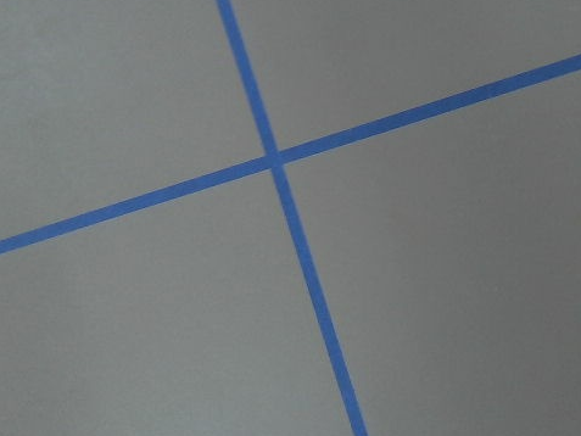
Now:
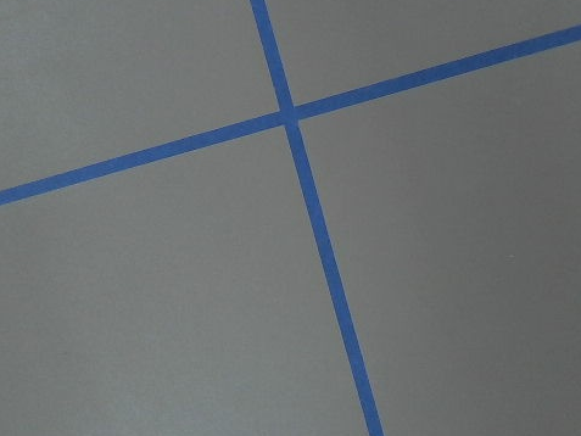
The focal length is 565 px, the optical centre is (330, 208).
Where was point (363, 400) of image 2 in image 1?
[355, 433]
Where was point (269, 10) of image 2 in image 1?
[252, 60]
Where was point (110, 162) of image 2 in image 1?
[106, 209]
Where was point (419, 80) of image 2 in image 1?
[398, 122]
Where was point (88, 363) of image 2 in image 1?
[90, 402]
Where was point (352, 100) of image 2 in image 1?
[334, 143]
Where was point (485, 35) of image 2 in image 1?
[459, 77]
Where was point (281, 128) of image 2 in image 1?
[268, 172]
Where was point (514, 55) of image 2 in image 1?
[489, 95]
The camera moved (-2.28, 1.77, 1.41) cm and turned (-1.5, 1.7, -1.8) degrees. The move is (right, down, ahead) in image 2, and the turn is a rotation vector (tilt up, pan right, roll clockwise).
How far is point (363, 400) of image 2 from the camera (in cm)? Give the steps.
In image 1: (355, 433)
Lens distortion: small
Corrected for the turn = (355, 433) rotated by (1.5, -1.7, 1.8) degrees = (331, 416)
Parallax in x = 331 - 363 = -32 px
Pixels from centre = 331 - 330 = 1 px
Depth = (focal length * move right - pixels from centre * move ahead) / parallax = (565 * (-2.28) - 1 * 1.41) / (-32) = (-1288.2 - 1.41) / (-32) = -1289.61 / (-32) = 40.3 cm
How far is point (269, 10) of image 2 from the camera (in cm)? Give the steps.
In image 1: (252, 60)
Lens distortion: small
Corrected for the turn = (252, 60) rotated by (1.5, -1.7, 1.8) degrees = (239, 41)
Parallax in y = 41 - 10 = 31 px
Pixels from centre = 41 - 208 = -167 px
Depth = (focal length * move down - pixels from centre * move ahead) / parallax = (565 * 1.77 - (-167) * 1.41) / 31 = (1000.05 - (-235.47)) / 31 = 1235.52 / 31 = 39.9 cm
